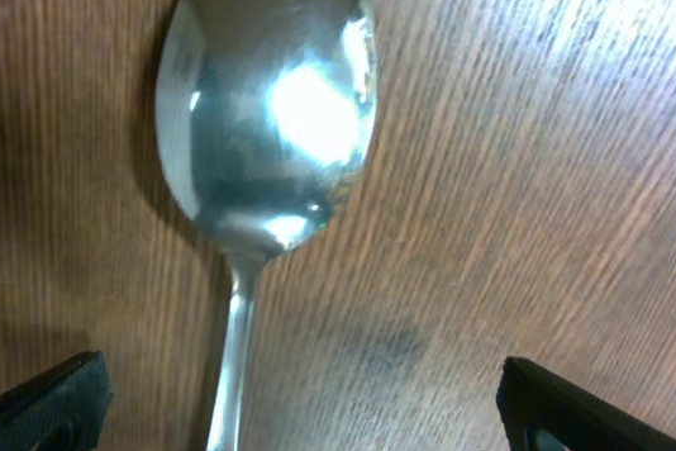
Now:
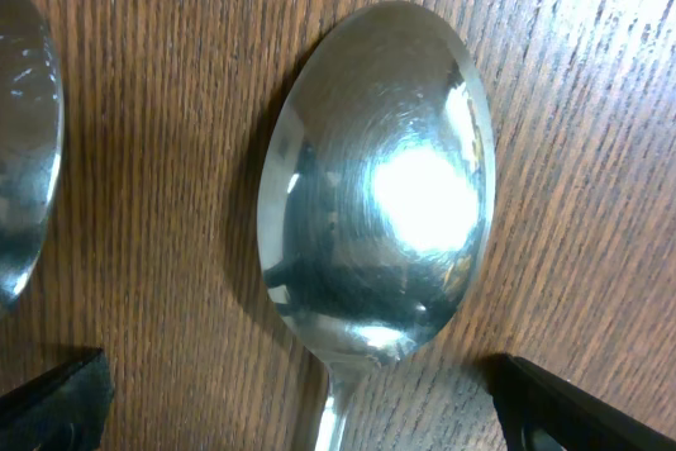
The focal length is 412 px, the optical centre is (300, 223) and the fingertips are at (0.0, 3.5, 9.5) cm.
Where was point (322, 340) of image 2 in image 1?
[229, 240]
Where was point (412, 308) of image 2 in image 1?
[304, 209]
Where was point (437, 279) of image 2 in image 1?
[325, 189]
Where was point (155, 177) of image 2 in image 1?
[62, 76]
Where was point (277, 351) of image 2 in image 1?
[191, 254]
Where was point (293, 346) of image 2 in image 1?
[205, 249]
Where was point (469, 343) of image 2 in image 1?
[366, 247]
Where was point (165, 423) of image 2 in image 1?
[87, 327]
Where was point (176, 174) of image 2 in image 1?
[83, 74]
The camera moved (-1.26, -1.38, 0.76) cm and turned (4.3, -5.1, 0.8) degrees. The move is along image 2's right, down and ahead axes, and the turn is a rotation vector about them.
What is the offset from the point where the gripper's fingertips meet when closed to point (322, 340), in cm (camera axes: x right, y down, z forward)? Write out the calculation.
Match in image 1: (229, 240)
Lens distortion: small
Without the rotation = (229, 240) rotated by (-4.3, 5.1, -0.8) degrees = (266, 272)
Shift in y = 272 - 340 = -68 px
Pixels from centre = 272 - 223 = 49 px
Depth = (focal length × move down - pixels from centre × move ahead) / shift = (412 × (-1.38) - 49 × 0.76) / (-68) = (-568.56 - 37.24) / (-68) = -605.8 / (-68) = 8.9 cm
Right of the camera = (x - centre x) × depth / focal length = (322 - 300) × 8.9 / 412 = 0.5 cm
Down from the camera = (y - centre y) × depth / focal length = (340 - 223) × 8.9 / 412 = 2.5 cm
From the fingertips = (right, down, depth) - fingertips = (0.5, 2.5, 8.9) - (0.0, 3.5, 9.5) = (0.5, -1.0, -0.6) cm
Between the fingers? maybe
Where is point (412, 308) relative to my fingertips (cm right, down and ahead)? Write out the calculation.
Match in image 1: (304, 209)
Lens distortion: small
Without the rotation = (304, 209) rotated by (-4.3, 5.1, -0.8) degrees = (341, 240)
Shift in x = 341 - 412 = -71 px
Pixels from centre = 341 - 300 = 41 px
Depth = (focal length × move right - pixels from centre × move ahead) / shift = (412 × (-1.26) - 41 × 0.76) / (-71) = (-519.12 - 31.16) / (-71) = -550.28 / (-71) = 7.8 cm
Right of the camera = (x - centre x) × depth / focal length = (412 - 300) × 7.8 / 412 = 2.1 cm
Down from the camera = (y - centre y) × depth / focal length = (308 - 223) × 7.8 / 412 = 1.6 cm
From the fingertips = (right, down, depth) - fingertips = (2.1, 1.6, 7.8) - (0.0, 3.5, 9.5) = (2.1, -1.9, -1.7) cm
Between the fingers? no
